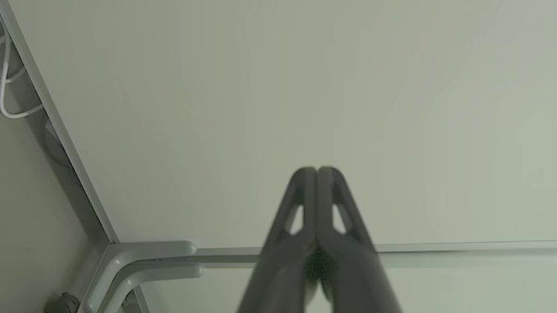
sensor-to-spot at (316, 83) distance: 26.0 inches
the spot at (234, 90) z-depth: 26.9 inches
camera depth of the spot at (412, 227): 32.8 inches
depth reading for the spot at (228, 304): 41.0 inches
